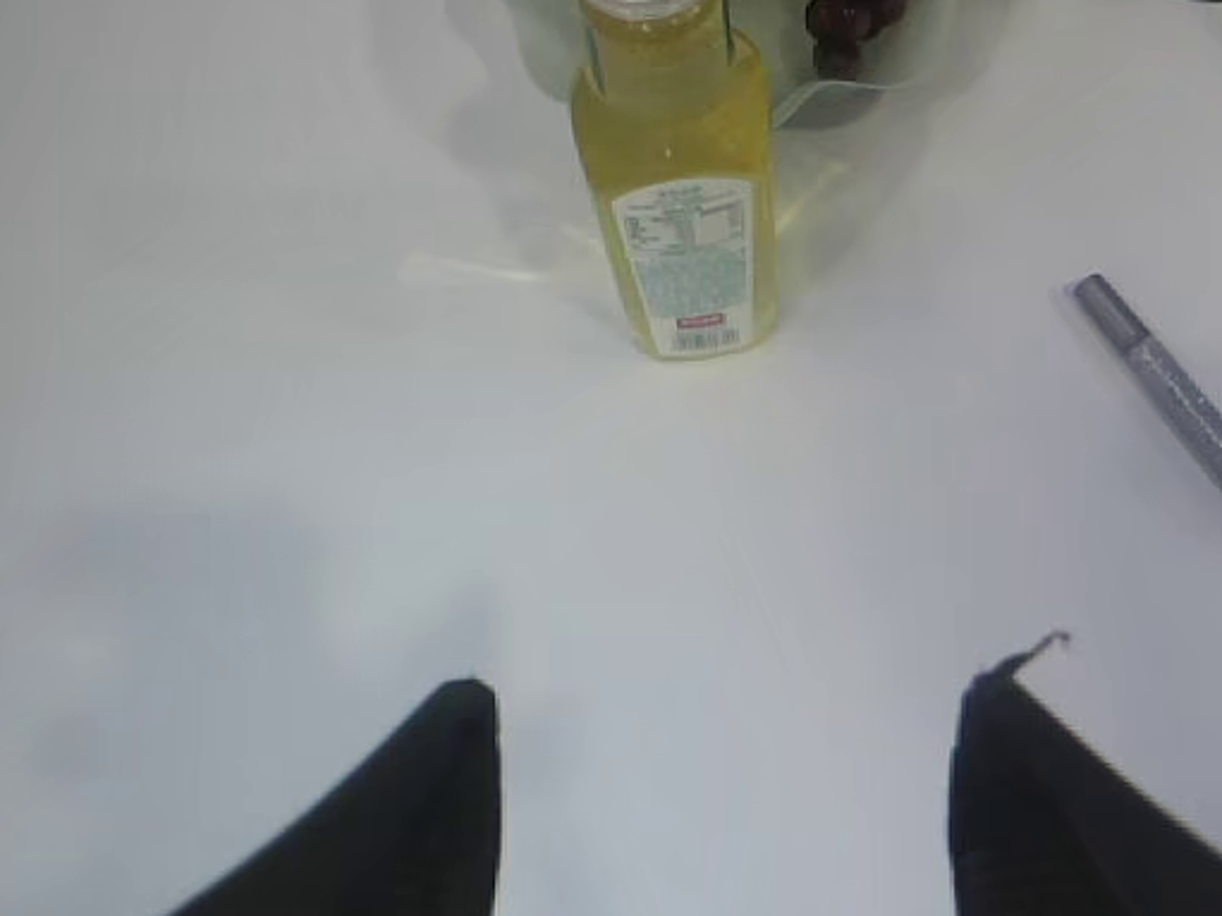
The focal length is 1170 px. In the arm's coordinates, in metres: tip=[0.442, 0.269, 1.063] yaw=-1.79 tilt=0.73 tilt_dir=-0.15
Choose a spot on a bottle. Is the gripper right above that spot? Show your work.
Bottle: at (670, 142)
Going straight down, the gripper lands at: (769, 854)
Error right in the image ≈ -0.023 m
Error up in the image ≈ 0.187 m
Image right, in the arm's axes = (cos(yaw), sin(yaw)) = (cos(-1.79), sin(-1.79)) = (-0.217, -0.976)
Image up, in the arm's axes = (-sin(yaw), cos(yaw)) = (0.976, -0.217)
Move = error right × image right + error up × image up = -0.023 × (-0.217, -0.976) + 0.187 × (0.976, -0.217) = (0.188, -0.018) m
Target = tip + move = (0.442, 0.269) + (0.188, -0.018) = (0.630, 0.251) m
Length of the move = √(0.188² + (-0.018)²) = 0.189 m
Lined up (within 0.02 m)? 0.189 ≥ 0.02, so no
